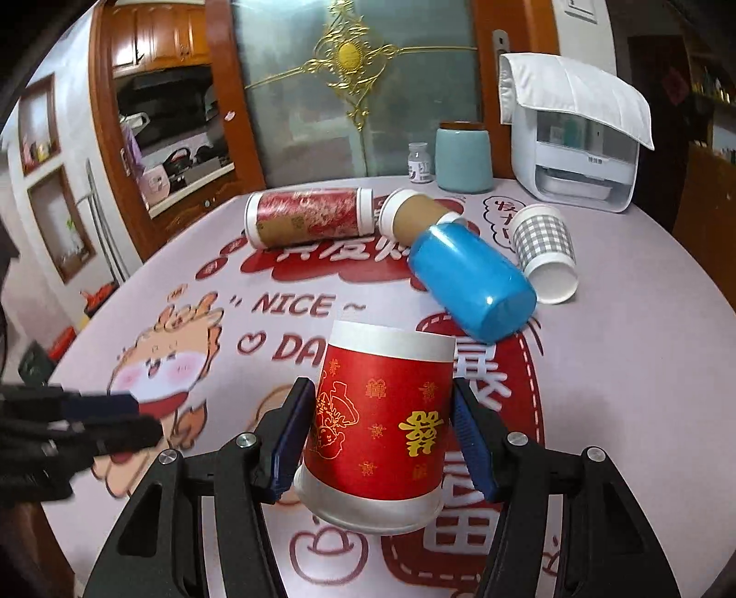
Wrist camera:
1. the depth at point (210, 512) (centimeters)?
~12.8 cm
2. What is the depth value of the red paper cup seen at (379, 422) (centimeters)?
~9.1 cm
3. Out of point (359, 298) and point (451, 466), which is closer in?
point (451, 466)
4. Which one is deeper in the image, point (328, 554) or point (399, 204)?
point (399, 204)
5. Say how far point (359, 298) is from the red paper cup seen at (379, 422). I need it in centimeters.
~19.3 cm
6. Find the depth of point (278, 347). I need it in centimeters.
~23.7 cm
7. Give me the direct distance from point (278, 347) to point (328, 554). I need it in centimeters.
~17.4 cm
